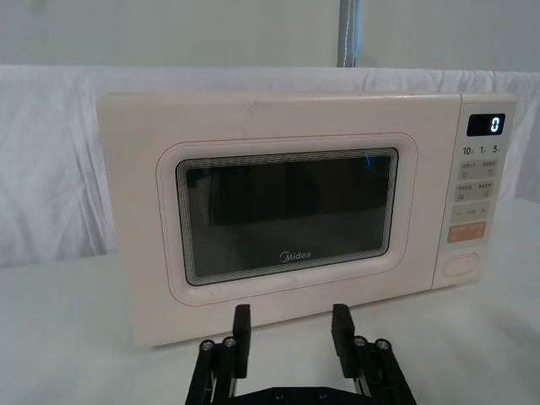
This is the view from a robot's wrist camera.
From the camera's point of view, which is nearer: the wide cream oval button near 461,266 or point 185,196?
point 185,196
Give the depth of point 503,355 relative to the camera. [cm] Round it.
About 33 centimeters from the camera.
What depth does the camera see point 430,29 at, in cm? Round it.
I'd say 94 centimeters.
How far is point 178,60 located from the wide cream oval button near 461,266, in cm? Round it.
73 centimeters
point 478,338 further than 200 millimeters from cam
yes
